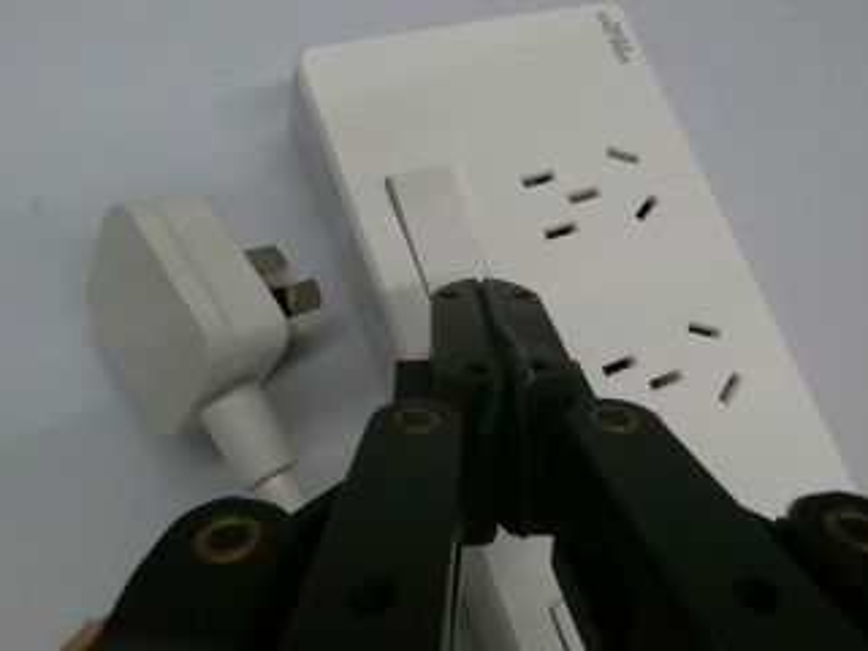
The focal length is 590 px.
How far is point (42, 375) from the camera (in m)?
0.12
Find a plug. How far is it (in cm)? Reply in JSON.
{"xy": [188, 316], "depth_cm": 9.1}
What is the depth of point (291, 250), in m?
0.14
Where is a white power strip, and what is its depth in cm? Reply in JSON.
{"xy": [500, 164], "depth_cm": 12.7}
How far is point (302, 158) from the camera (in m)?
0.14
